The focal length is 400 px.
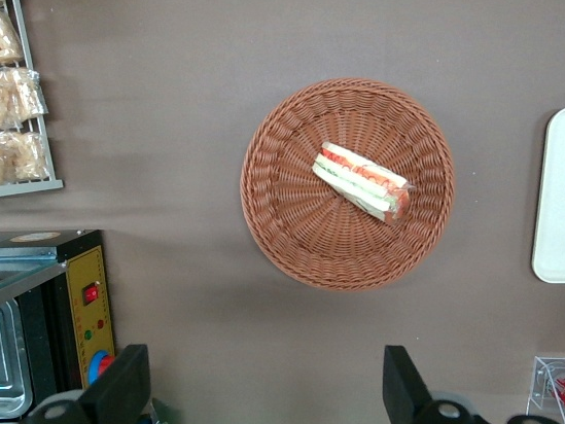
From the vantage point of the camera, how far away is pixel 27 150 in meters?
0.57

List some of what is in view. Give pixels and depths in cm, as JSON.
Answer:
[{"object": "sandwich", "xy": [363, 181], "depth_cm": 52.8}, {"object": "basket", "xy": [285, 219], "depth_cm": 60.3}]

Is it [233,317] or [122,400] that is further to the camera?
[233,317]

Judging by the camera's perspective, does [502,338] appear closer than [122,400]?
No

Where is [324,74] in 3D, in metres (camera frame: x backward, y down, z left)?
(-0.582, -0.199, -0.062)

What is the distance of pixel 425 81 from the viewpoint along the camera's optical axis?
575 mm

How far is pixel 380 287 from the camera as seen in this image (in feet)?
1.84

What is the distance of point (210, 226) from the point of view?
2.037 ft

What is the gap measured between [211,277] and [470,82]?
486 millimetres

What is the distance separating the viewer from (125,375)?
12.8 centimetres

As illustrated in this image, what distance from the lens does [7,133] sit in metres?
0.56

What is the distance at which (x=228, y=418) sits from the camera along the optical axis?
2.172 ft

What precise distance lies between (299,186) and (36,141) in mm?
382

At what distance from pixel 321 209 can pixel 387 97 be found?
184mm

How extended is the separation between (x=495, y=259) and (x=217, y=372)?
0.48 meters

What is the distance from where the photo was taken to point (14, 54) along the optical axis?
0.55 metres

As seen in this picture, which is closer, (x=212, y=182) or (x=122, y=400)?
(x=122, y=400)

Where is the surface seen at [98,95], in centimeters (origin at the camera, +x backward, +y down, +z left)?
(-60.4, -17.2, 27.1)
